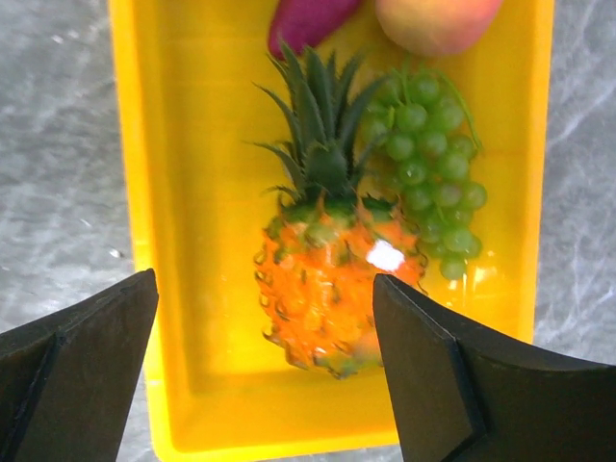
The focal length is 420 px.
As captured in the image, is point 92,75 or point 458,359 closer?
point 458,359

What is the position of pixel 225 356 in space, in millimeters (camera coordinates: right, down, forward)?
(-62, 94, 311)

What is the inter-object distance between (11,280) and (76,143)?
106 millimetres

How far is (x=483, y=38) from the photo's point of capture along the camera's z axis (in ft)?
0.944

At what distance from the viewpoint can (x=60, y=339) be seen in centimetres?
8.3

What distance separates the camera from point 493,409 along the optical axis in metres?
0.068

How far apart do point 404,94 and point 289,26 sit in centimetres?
8.8

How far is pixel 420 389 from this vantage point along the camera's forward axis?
102 millimetres

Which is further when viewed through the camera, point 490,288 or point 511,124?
point 490,288

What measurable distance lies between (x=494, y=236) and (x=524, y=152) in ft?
0.195

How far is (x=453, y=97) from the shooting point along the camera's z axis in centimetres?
27.8

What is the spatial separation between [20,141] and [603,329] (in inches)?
18.68

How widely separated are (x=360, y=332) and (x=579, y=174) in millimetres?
242

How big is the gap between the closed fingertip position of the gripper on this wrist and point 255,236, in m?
0.153

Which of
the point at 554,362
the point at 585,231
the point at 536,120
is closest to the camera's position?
the point at 554,362

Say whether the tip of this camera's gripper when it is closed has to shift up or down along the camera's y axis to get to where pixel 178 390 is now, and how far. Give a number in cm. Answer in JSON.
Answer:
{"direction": "down", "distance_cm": 8.7}

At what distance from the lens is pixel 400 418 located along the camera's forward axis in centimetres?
11.9

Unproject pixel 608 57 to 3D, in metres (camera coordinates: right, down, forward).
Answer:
(0.226, -0.131, 0.326)

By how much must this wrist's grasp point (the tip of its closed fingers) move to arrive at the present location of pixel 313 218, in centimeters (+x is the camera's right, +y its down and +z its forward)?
(1.8, -2.5, 7.4)

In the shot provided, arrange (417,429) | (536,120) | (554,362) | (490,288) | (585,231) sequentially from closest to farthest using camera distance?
(554,362) < (417,429) < (536,120) < (490,288) < (585,231)

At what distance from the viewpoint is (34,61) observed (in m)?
0.255

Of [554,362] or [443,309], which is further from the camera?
[443,309]

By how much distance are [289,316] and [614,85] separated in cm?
30.9

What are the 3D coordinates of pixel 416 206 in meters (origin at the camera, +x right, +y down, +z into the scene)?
(0.072, -0.016, 0.285)

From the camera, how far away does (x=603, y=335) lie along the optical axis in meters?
0.370

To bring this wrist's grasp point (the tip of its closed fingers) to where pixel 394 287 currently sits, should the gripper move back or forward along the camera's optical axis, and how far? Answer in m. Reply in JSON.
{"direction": "back", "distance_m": 0.022}

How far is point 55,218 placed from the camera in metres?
0.274
